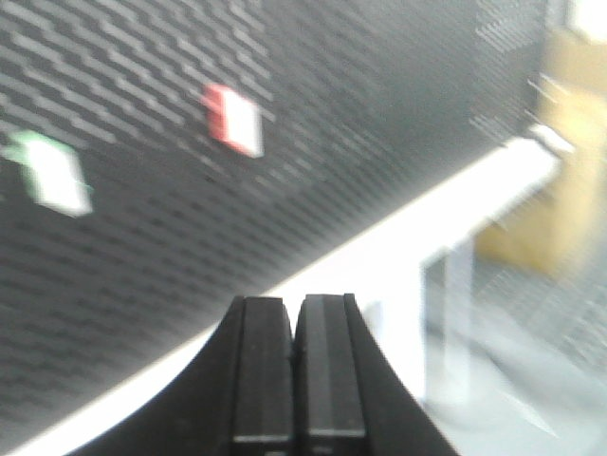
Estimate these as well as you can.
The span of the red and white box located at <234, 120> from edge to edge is 39 millimeters.
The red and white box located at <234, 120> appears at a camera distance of 358 millimeters.
